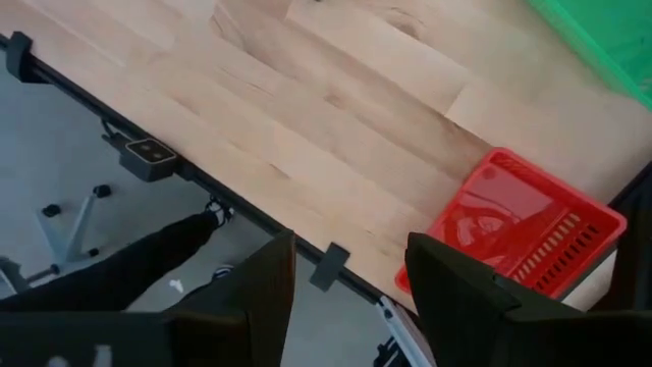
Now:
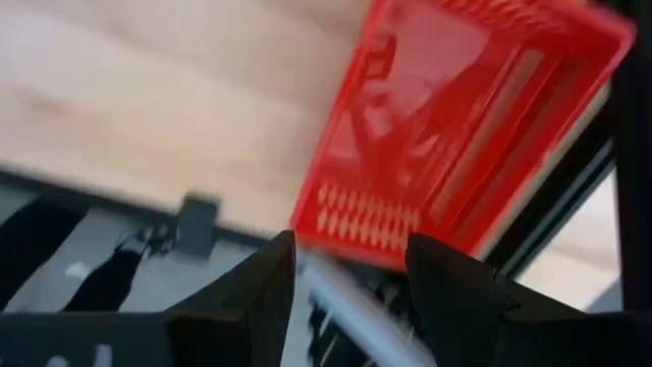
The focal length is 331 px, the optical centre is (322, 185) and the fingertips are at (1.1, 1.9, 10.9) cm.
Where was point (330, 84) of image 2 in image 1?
[439, 202]
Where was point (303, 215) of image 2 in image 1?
[403, 273]
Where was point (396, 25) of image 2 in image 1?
[485, 179]
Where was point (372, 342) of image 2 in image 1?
out of view
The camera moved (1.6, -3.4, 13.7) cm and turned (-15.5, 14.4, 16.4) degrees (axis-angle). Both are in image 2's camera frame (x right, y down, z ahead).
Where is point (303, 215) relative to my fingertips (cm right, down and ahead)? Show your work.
Match in image 1: (403, 273)
Lens distortion: small
Without the rotation = (403, 273) rotated by (15.5, -14.4, -16.4) degrees = (326, 168)
Disparity in y = 168 - 215 = -47 px
Pixels from centre = 168 - 185 = -17 px
Depth = (focal length * move down - pixels from centre * move ahead) / disparity = (331 * (-3.4) - (-17) * 13.7) / (-47) = (-1125.4 - (-232.9)) / (-47) = -892.5 / (-47) = 19.0 cm
Right of the camera = (x - centre x) * depth / focal length = (303 - 322) * 19.0 / 331 = -1.1 cm
Down from the camera = (y - centre y) * depth / focal length = (215 - 185) * 19.0 / 331 = 1.7 cm
From the fingertips = (right, down, depth) - fingertips = (-1.1, 1.7, 19.0) - (1.1, 1.9, 10.9) = (-2.2, -0.2, 8.1) cm
Between the fingers? no
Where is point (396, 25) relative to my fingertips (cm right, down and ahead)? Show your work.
Match in image 1: (485, 179)
Lens distortion: small
Without the rotation = (485, 179) rotated by (15.5, -14.4, -16.4) degrees = (378, 58)
Disparity in y = 58 - 25 = 33 px
Pixels from centre = 58 - 185 = -127 px
Depth = (focal length * move down - pixels from centre * move ahead) / disparity = (331 * (-3.4) - (-127) * 13.7) / 33 = (-1125.4 - (-1739.9)) / 33 = 614.5 / 33 = 18.6 cm
Right of the camera = (x - centre x) * depth / focal length = (396 - 322) * 18.6 / 331 = 4.2 cm
Down from the camera = (y - centre y) * depth / focal length = (25 - 185) * 18.6 / 331 = -9.0 cm
From the fingertips = (right, down, depth) - fingertips = (4.2, -9.0, 18.6) - (1.1, 1.9, 10.9) = (3.1, -10.9, 7.7) cm
Between the fingers? no
